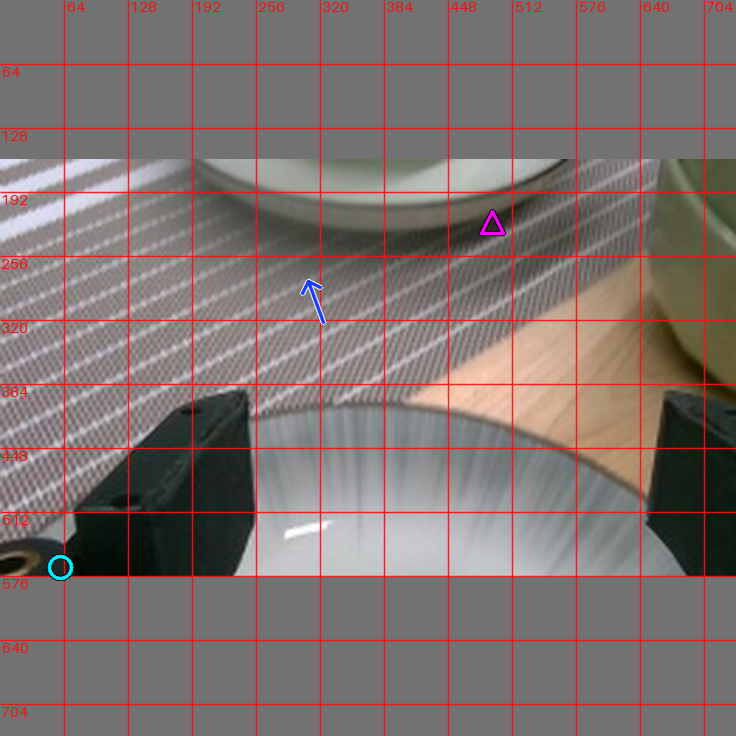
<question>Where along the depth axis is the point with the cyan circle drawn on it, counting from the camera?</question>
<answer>approximately 6.5 cm</answer>
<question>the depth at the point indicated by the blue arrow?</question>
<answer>approximately 22.9 cm</answer>
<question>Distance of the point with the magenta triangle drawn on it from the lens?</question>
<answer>approximately 24.7 cm</answer>
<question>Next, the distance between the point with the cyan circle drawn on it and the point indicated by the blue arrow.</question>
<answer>approximately 17.2 cm</answer>
